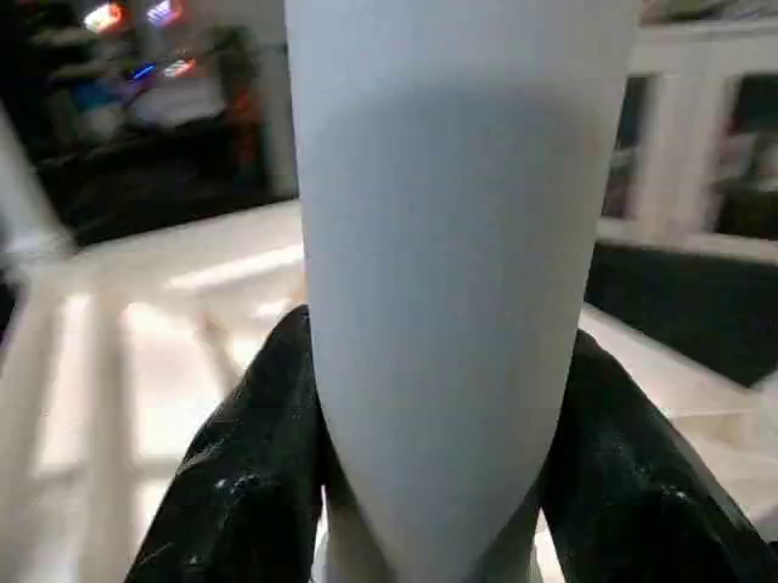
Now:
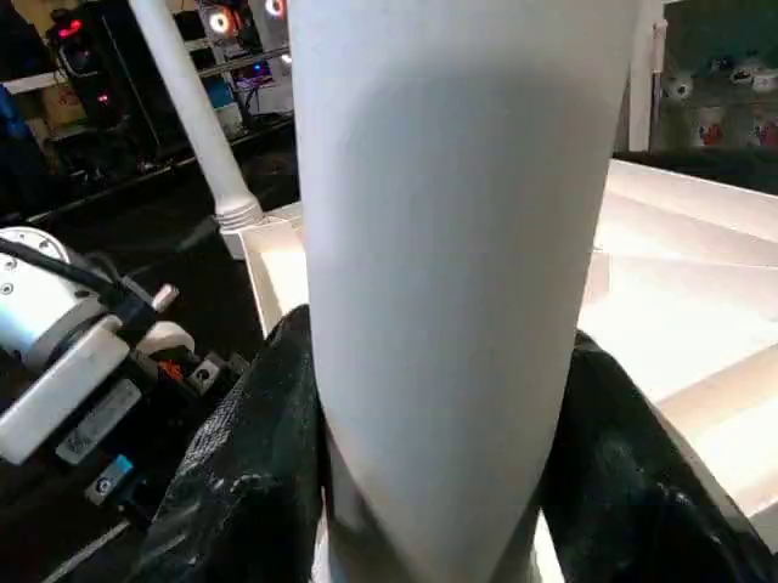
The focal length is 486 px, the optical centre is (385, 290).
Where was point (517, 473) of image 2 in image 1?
on the gripper
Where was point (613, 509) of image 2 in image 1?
on the gripper
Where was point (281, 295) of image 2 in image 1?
[57, 364]
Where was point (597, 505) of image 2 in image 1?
on the gripper
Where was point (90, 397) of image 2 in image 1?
out of view
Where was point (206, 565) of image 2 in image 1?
on the gripper
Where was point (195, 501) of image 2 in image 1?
on the gripper
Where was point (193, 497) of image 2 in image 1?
on the gripper
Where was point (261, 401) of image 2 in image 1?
on the gripper
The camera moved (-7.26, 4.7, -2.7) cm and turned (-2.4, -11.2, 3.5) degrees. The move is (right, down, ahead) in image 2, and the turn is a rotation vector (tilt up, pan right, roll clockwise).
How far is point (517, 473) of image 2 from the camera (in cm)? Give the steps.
Same point in image 1: it moves with the camera, so can't triangulate
Depth: about 6.7 cm
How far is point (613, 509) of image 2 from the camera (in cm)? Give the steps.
Same point in image 1: it moves with the camera, so can't triangulate
Depth: about 5.9 cm
